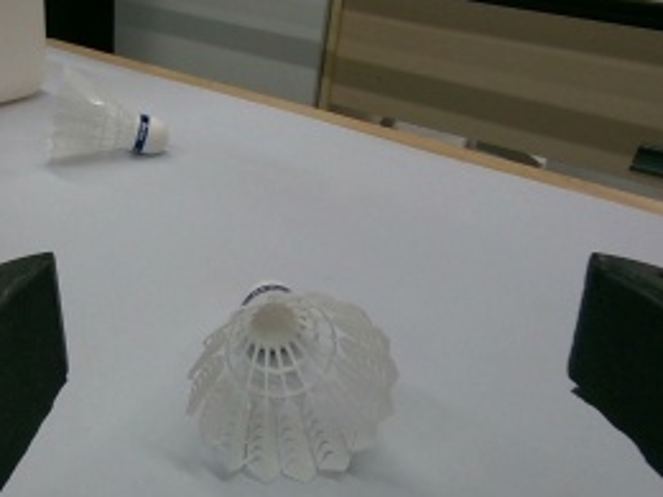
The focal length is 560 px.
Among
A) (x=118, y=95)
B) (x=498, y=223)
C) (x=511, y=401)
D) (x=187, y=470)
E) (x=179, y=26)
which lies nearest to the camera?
(x=187, y=470)

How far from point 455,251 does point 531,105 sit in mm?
1203

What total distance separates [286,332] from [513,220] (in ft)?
0.683

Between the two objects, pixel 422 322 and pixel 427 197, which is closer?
pixel 422 322

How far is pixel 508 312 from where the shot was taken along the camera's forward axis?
0.276m

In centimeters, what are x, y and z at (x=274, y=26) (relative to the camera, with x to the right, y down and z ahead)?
(-16.3, -62.6, 154.1)

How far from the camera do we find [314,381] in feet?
0.686

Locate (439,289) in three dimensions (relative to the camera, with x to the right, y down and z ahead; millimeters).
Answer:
(53, 20, 283)

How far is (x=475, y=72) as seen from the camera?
141.9 cm

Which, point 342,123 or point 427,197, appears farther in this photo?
point 342,123

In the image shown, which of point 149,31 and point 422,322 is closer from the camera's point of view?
point 422,322

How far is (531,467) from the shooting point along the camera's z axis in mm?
195

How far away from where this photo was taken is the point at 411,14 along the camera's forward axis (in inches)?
56.07

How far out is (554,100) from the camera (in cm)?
137.0

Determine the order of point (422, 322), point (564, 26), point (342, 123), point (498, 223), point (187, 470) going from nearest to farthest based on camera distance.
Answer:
point (187, 470) < point (422, 322) < point (498, 223) < point (342, 123) < point (564, 26)

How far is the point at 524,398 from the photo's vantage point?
0.737ft

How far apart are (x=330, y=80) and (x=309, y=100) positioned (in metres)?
0.080

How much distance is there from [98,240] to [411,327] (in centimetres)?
16.0

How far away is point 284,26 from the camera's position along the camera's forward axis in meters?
1.532

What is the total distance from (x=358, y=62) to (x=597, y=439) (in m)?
1.440

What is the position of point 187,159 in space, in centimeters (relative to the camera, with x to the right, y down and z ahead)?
(-10.1, -6.2, 37.8)

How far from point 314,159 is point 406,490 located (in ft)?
0.903

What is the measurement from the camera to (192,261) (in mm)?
270
